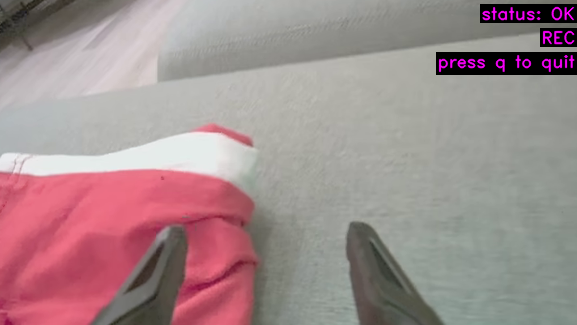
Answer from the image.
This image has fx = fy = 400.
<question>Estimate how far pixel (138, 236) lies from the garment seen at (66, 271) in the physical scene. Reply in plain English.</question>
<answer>My estimate is 3.8 cm.</answer>
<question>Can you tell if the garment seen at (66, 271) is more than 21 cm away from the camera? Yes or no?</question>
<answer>no</answer>
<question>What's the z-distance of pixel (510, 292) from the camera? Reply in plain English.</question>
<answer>14.7 cm from the camera.</answer>
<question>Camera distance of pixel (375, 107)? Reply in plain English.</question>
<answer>About 25.9 cm from the camera.</answer>
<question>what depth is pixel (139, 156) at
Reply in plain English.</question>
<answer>I'd say 18.1 cm.</answer>
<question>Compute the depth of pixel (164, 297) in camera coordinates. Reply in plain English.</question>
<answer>About 8.3 cm.</answer>
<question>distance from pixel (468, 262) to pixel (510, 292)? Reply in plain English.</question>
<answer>Around 1.8 cm.</answer>
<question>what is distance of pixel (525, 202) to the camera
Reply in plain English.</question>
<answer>Looks like 17.4 cm.</answer>
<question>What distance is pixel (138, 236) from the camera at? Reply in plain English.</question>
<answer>The depth is 15.5 cm.</answer>
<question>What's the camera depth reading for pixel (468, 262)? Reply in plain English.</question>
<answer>That's 15.9 cm.</answer>
